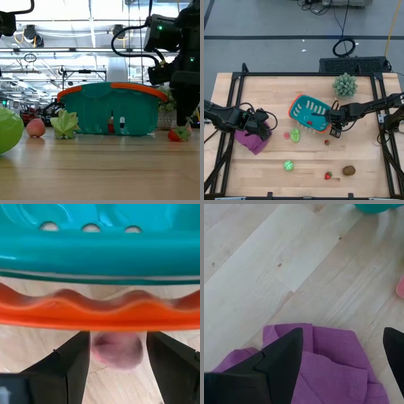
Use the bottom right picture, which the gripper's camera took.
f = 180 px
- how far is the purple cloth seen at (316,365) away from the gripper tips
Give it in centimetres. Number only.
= 6
